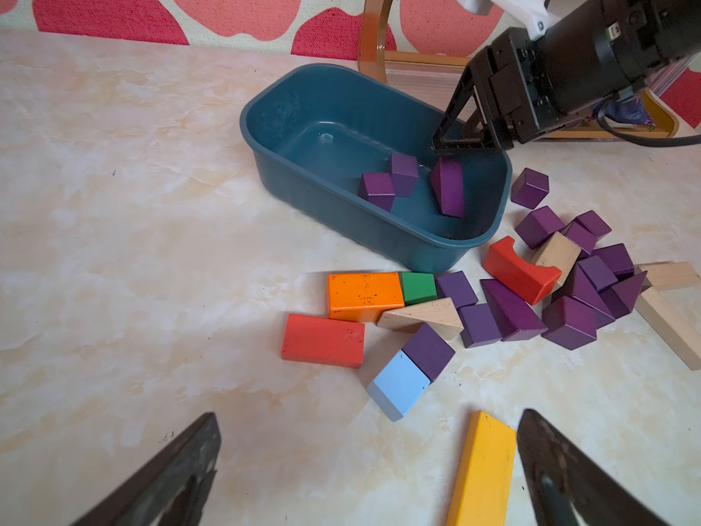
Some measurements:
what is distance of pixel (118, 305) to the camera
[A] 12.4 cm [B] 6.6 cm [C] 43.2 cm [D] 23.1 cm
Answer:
D
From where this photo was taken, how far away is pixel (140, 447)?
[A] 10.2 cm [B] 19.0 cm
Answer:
B
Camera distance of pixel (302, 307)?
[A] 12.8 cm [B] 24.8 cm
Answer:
B
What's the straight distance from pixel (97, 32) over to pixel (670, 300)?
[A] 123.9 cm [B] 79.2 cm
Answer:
B
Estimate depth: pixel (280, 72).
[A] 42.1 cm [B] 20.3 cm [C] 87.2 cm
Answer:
A
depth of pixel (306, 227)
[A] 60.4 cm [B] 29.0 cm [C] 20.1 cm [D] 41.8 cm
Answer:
B
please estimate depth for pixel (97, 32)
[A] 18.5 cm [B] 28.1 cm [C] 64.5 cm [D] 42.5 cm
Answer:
D
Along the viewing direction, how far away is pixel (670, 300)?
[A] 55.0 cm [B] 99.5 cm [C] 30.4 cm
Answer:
C
